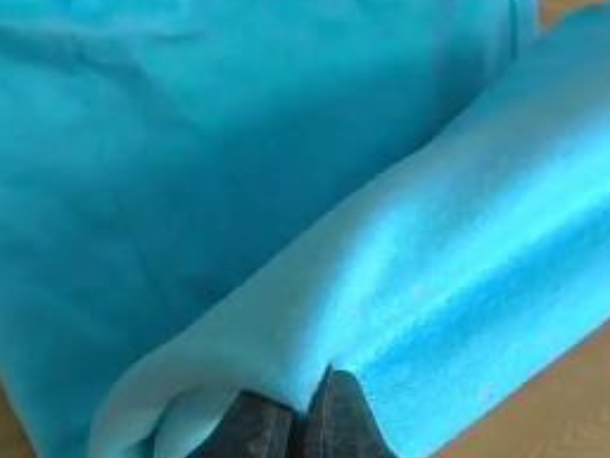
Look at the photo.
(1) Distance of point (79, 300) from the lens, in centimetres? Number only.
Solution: 24.3
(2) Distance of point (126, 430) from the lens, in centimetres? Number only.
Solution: 14.8
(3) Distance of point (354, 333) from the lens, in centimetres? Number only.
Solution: 14.3
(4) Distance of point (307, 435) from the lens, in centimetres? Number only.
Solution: 10.8
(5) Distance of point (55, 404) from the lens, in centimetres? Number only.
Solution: 24.2
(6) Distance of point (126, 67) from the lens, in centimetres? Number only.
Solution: 23.7
